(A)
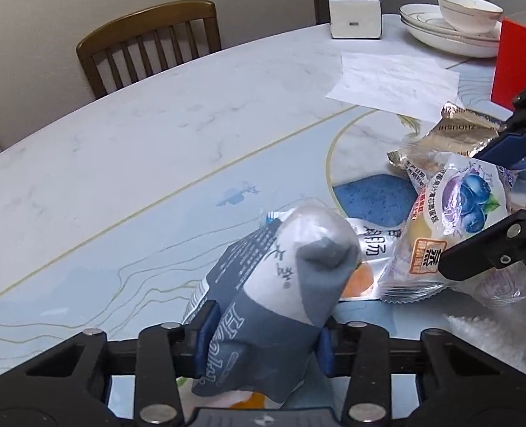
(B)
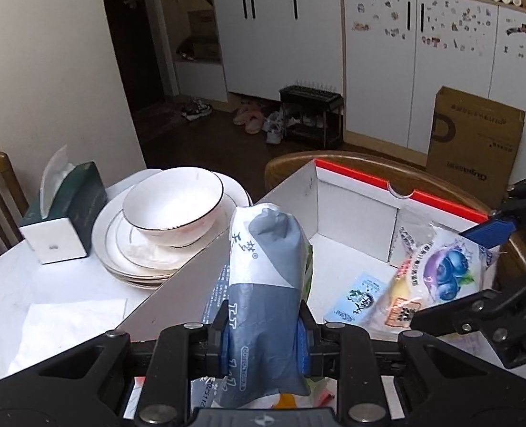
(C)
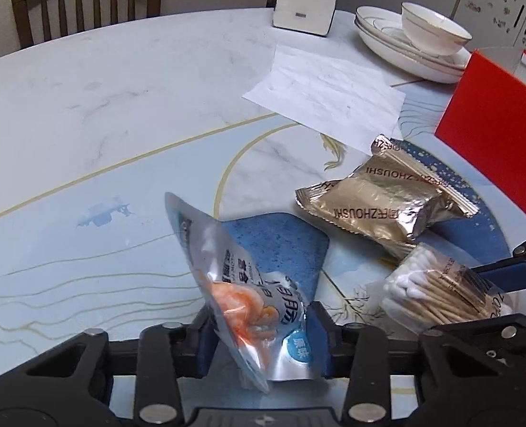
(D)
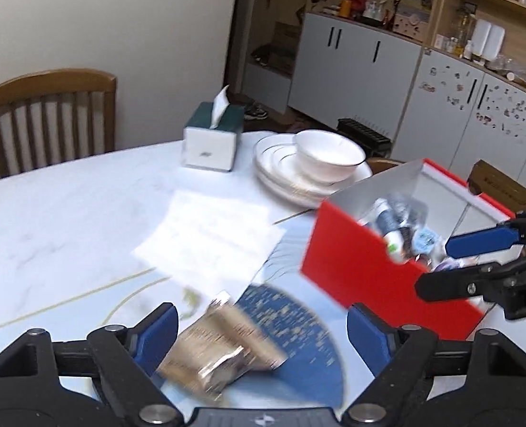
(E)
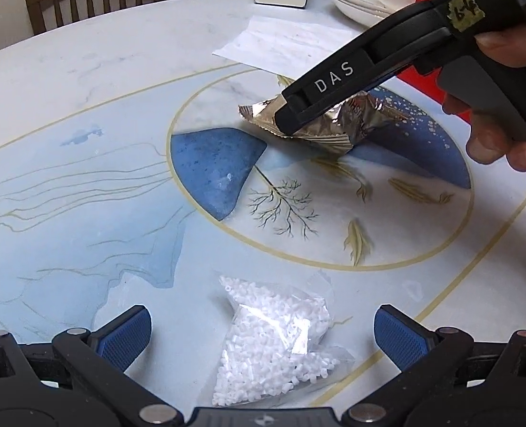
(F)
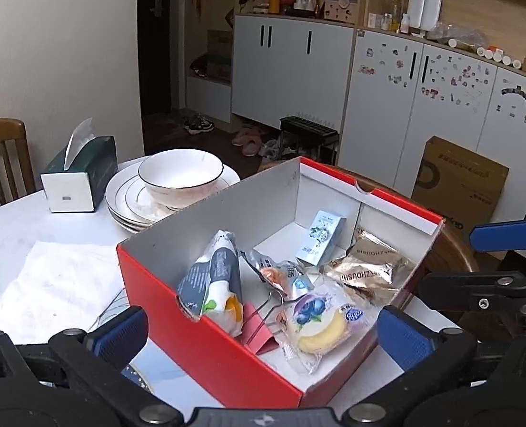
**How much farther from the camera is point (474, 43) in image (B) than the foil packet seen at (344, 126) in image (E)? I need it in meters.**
1.07

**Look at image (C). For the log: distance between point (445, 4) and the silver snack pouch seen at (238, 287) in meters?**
2.28

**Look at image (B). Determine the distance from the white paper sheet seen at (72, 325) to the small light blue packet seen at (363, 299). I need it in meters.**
0.32

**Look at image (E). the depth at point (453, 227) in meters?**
0.22

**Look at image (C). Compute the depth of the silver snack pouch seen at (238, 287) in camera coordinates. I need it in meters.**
0.13

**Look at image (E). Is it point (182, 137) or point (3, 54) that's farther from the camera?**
point (3, 54)

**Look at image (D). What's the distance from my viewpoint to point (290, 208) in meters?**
0.55

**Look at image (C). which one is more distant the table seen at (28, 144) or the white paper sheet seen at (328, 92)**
white paper sheet

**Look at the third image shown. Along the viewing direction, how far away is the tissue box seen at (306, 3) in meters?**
0.45

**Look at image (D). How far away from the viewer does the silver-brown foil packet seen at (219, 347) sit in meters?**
0.28

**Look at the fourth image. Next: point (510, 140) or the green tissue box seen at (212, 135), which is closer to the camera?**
green tissue box seen at (212, 135)

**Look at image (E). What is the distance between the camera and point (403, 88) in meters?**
0.35

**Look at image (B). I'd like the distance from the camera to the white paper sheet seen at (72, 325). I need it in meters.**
0.36

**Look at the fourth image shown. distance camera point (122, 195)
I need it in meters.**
0.51

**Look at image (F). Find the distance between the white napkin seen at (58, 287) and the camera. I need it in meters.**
0.38

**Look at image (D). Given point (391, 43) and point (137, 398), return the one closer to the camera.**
point (137, 398)

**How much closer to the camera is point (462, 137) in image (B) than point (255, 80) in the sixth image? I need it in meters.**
1.00

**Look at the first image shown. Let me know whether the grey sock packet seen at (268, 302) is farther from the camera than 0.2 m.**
no

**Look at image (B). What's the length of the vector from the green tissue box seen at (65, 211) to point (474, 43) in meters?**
1.72

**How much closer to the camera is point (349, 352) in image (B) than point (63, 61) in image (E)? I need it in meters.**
0.27

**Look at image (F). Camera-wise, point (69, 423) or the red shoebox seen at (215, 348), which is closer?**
point (69, 423)

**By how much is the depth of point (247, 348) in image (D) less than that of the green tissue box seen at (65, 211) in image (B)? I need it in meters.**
0.12

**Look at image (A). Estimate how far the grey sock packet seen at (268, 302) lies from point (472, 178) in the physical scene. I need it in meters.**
0.13

